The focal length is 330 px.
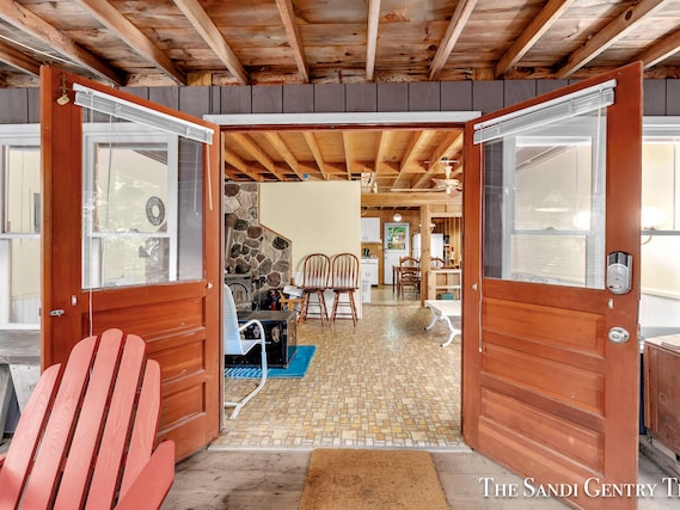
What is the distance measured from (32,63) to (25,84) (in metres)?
0.32

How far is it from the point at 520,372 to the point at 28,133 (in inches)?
132

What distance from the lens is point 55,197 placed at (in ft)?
4.87

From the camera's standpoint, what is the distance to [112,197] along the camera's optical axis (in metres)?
1.78

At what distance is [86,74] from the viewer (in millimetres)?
2187

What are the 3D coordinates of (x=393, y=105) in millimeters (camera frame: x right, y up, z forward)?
(347, 955, 2087)

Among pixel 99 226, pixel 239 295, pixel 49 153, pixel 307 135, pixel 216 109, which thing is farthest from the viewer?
pixel 239 295

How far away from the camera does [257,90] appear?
2141mm

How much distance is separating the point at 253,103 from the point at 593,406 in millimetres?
2480

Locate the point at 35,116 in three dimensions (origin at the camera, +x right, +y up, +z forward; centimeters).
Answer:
(-200, 91, 223)

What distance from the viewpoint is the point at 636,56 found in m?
1.88

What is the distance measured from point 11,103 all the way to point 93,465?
2411 mm

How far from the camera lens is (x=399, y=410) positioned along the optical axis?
96.2 inches

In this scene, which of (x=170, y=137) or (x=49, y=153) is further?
(x=170, y=137)

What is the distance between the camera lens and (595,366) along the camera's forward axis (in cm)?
143

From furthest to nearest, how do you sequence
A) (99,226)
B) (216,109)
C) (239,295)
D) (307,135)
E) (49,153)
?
(239,295) > (307,135) > (216,109) > (99,226) > (49,153)

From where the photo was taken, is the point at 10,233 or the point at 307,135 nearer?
the point at 10,233

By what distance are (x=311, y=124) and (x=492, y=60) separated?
3.90ft

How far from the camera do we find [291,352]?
3.54 metres

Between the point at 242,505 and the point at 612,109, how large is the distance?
2452 millimetres

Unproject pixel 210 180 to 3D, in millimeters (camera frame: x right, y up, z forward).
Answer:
(-793, 457, 2052)

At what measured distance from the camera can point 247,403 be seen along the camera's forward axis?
2.59m

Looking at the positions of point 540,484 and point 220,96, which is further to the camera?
point 220,96
